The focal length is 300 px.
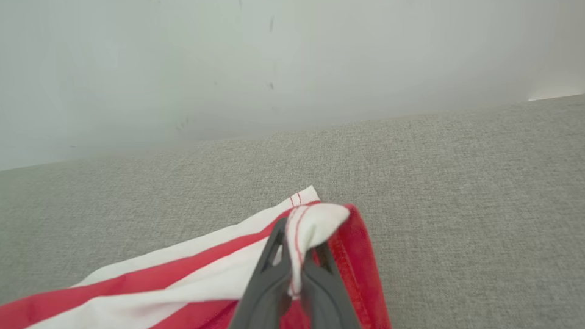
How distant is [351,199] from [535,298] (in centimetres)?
11.2

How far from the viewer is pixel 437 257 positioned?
16.2cm

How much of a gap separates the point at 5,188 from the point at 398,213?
0.414 metres

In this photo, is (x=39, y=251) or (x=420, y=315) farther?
(x=39, y=251)

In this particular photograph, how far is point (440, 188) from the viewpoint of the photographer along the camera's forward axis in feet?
0.628

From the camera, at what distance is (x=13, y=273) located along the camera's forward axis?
0.223 meters

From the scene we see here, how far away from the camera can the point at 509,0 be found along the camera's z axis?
1.087ft

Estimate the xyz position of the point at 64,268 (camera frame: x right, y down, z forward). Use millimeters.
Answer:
(-166, 76, 214)

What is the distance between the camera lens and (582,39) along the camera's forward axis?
34.5 centimetres

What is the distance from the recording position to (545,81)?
0.380 metres

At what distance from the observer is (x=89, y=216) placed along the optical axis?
25.2 cm

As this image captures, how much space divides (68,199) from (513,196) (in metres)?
0.360

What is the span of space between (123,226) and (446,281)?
22.8 cm

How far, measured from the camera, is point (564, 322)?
12.7 cm

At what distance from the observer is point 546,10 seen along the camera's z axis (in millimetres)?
332

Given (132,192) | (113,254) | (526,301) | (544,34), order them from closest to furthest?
(526,301) → (113,254) → (132,192) → (544,34)

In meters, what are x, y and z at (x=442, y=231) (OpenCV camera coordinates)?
(0.088, 0.039, 0.172)

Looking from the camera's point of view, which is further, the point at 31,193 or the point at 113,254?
the point at 31,193

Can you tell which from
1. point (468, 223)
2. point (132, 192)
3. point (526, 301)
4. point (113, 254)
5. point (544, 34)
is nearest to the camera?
point (526, 301)

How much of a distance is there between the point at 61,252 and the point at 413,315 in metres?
0.253

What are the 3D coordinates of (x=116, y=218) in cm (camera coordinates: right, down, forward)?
(-14.3, 4.4, 24.3)

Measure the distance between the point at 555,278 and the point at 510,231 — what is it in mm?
31
